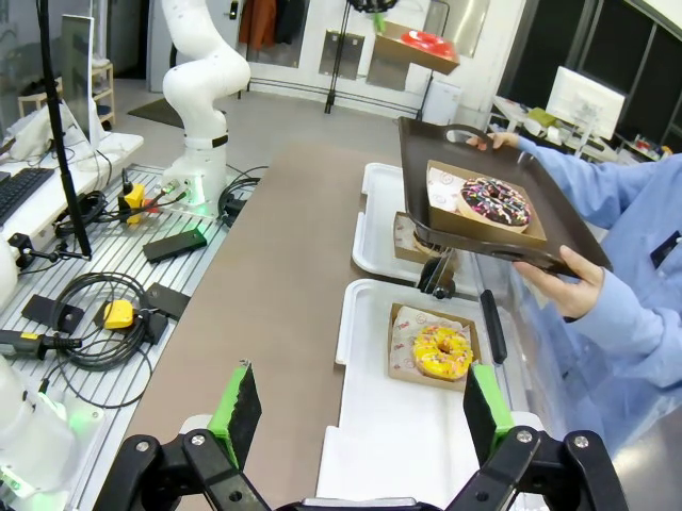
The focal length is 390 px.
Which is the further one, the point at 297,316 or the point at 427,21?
the point at 427,21

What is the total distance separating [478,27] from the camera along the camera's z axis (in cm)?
335.9

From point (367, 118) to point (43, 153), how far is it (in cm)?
350.4

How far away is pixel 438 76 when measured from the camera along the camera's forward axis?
3798mm

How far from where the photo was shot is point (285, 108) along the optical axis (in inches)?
150.42

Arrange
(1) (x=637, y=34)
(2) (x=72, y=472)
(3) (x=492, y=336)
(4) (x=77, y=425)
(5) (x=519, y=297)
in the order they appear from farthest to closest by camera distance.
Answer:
(1) (x=637, y=34) → (5) (x=519, y=297) → (4) (x=77, y=425) → (2) (x=72, y=472) → (3) (x=492, y=336)

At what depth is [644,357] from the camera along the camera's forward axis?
350 mm

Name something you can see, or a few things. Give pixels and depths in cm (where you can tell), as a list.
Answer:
- black tray (422, 159)
- chocolate sprinkled donut (494, 202)
- yellow donut (442, 351): 55.4 cm

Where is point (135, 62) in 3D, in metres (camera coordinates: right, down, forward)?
(-2.948, -2.895, 4.428)

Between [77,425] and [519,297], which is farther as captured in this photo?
[519,297]

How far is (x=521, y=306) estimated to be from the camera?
2.238ft

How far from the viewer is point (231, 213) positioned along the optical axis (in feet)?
3.296

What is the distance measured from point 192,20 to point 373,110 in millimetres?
3704

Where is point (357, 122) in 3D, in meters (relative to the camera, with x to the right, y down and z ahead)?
(0.157, -1.473, 3.829)

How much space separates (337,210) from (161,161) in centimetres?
241.9

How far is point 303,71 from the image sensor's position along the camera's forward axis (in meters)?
3.953

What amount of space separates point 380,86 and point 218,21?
1931 mm

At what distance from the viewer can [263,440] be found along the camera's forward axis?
0.433 m
